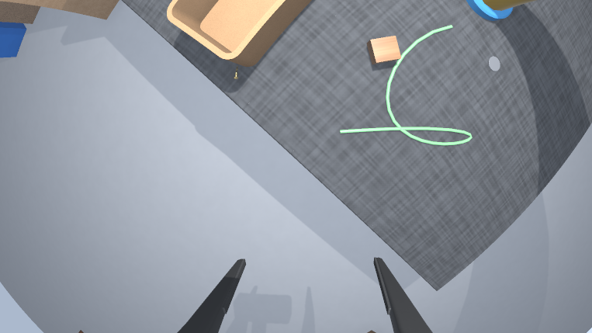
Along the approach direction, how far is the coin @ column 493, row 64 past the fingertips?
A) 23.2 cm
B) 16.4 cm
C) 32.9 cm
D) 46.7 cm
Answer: A
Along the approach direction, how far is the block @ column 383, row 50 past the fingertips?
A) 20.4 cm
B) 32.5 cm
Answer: A
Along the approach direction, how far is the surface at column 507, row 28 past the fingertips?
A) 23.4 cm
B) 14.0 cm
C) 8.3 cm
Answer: A
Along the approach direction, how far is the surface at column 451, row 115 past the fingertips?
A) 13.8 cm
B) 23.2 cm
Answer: B
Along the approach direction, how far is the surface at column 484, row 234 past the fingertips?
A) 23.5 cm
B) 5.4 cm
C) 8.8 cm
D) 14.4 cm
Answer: A
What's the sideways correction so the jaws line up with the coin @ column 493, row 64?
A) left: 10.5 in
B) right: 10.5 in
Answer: B
